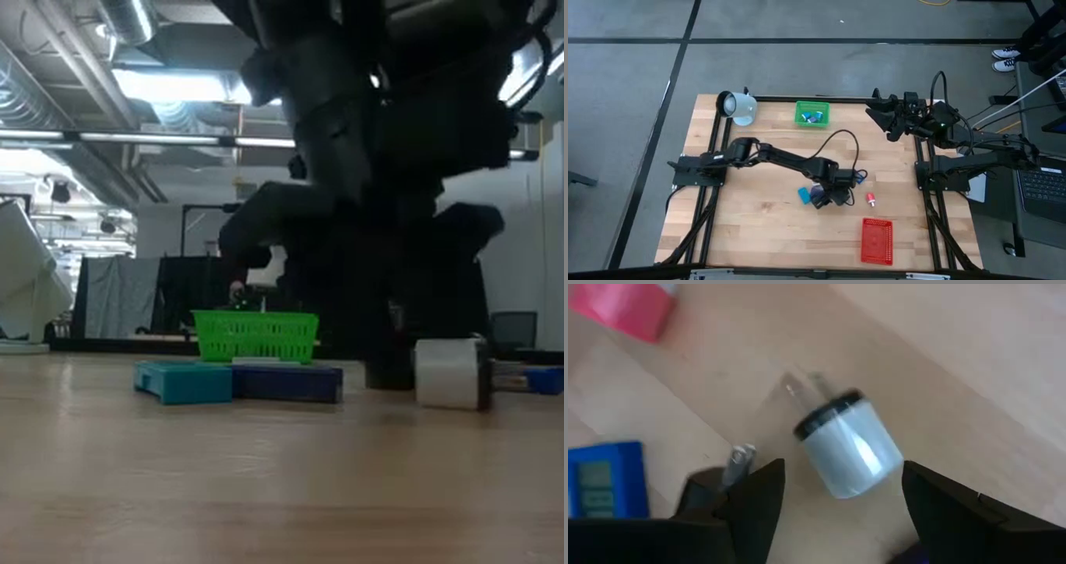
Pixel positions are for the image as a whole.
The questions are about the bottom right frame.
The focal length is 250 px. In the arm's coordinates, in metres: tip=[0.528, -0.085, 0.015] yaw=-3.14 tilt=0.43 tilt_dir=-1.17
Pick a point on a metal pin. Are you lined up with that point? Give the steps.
Metal pin: at (738, 464)
Going straight down, the gripper lands at: (845, 466)
Offset right in the picture: about -0.042 m
Offset up in the picture: about 0.003 m
Picture right, in the arm's axes = (cos(yaw), sin(yaw)) = (cos(-3.14), sin(-3.14)) = (-1.000, -0.002)
Picture up, in the arm's axes = (-sin(yaw), cos(yaw)) = (0.002, -1.000)
Move = offset right * picture right + offset up * picture up = -0.042 * (-1.000, -0.002) + 0.003 * (0.002, -1.000) = (0.042, -0.003) m
Target = tip + move = (0.528, -0.085) + (0.042, -0.003) = (0.570, -0.088) m
Distance to move = sqrt(0.042^2 + (-0.003)^2) = 0.042 m
Lined up (within 0.02 m)? 0.042 >= 0.02, so no
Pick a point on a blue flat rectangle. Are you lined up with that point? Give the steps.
Blue flat rectangle: at (599, 489)
Going straight down, the gripper lands at: (845, 466)
Offset right in the picture: about -0.126 m
Offset up in the picture: about -0.012 m
Picture right, in the arm's axes = (cos(yaw), sin(yaw)) = (cos(-3.14), sin(-3.14)) = (-1.000, -0.002)
Picture up, in the arm's axes = (-sin(yaw), cos(yaw)) = (0.002, -1.000)
Move = offset right * picture right + offset up * picture up = -0.126 * (-1.000, -0.002) + (-0.012) * (0.002, -1.000) = (0.126, 0.012) m
Target = tip + move = (0.528, -0.085) + (0.126, 0.012) = (0.654, -0.073) m
Distance to move = sqrt(0.126^2 + 0.012^2) = 0.127 m
Lined up (within 0.02 m)? 0.127 >= 0.02, so no
